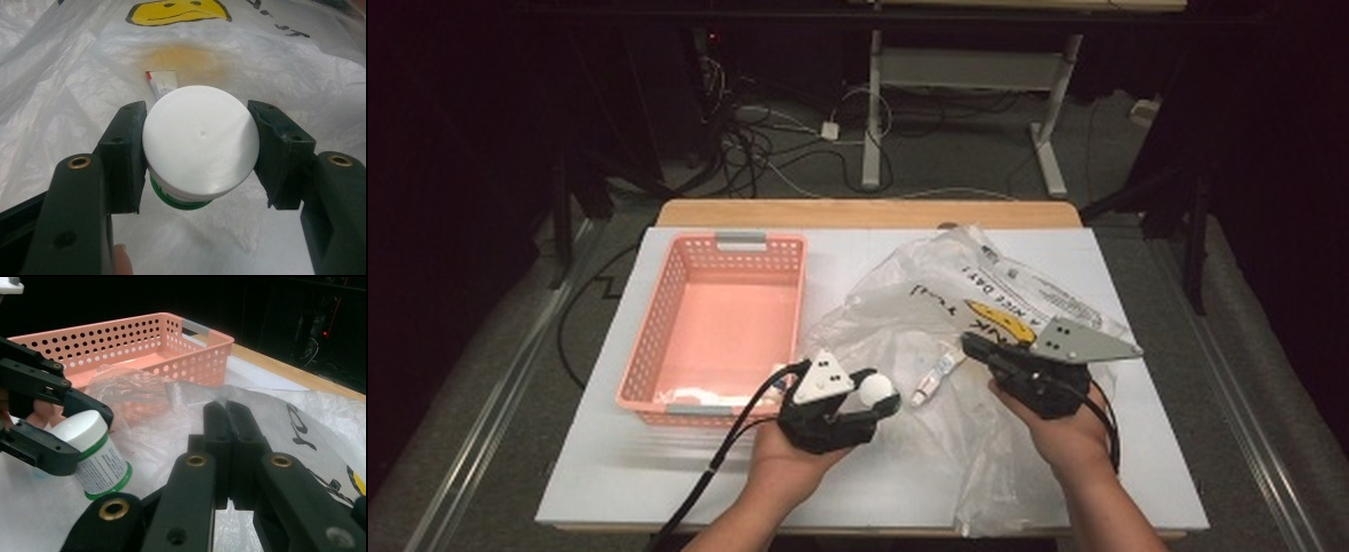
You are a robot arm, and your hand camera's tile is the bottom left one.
Operator: I'd like the distance from the camera to the pink perforated basket at <191, 357>.
Robot: The pink perforated basket at <191, 357> is at a depth of 355 mm.
Operator: What's the depth of the spot at <96, 494> in this frame?
Robot: Along the camera's viewing axis, the spot at <96, 494> is 183 mm out.
Operator: Checking: how far is the spot at <263, 300> from my camera right now?
Robot: The depth of the spot at <263, 300> is 1263 mm.
Operator: Distance of the spot at <322, 354> from the lens?
Robot: The distance between the lens and the spot at <322, 354> is 1777 mm.
Operator: Is the gap between the camera and the spot at <287, 373> smaller than 300 mm? (yes/no)
Robot: no
Operator: what is distance of the spot at <300, 331> to the camera
Robot: Along the camera's viewing axis, the spot at <300, 331> is 1685 mm out.
Operator: Which one is more distant from the lens: the spot at <25, 457> or the spot at <351, 318>?
Robot: In this photo, of the spot at <25, 457> and the spot at <351, 318>, the more distant one is the spot at <351, 318>.
